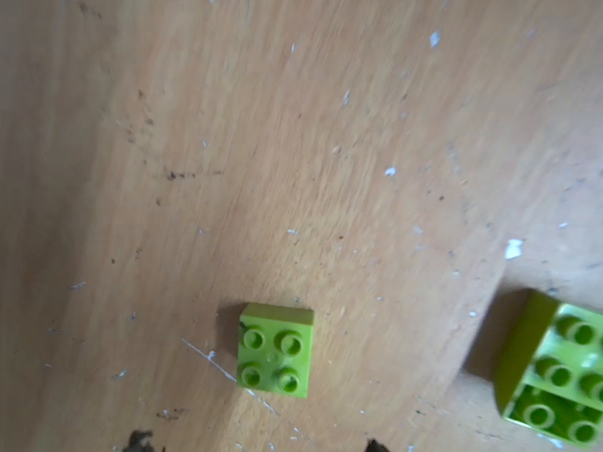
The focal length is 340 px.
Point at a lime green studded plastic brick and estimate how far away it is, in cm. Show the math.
Location: (571, 357)
Endpoints: (543, 433), (591, 311)
Size in the image = √((591 − 543)² + (433 − 311)²) = 131 px
Physical size ≈ 4.8 cm
Distance from the camera = focal length × physical size ÷ size in the image = 340 × 4.8 ÷ 131 = 12.5 cm
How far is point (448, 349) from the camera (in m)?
0.150
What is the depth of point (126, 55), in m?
0.152
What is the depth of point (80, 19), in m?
0.154
